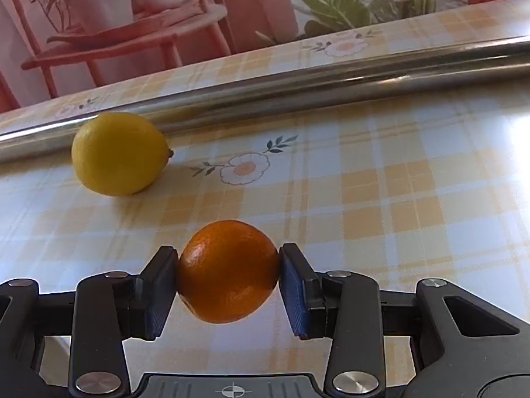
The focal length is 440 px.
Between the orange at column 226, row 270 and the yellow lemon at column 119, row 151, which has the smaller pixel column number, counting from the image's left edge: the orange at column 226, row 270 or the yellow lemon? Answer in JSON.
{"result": "the yellow lemon"}

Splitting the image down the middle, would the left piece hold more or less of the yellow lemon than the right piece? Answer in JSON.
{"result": "more"}

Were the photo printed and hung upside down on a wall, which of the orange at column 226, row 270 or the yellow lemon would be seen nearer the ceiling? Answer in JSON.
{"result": "the orange"}

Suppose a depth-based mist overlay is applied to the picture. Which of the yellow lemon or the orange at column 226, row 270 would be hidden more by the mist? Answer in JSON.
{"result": "the yellow lemon"}

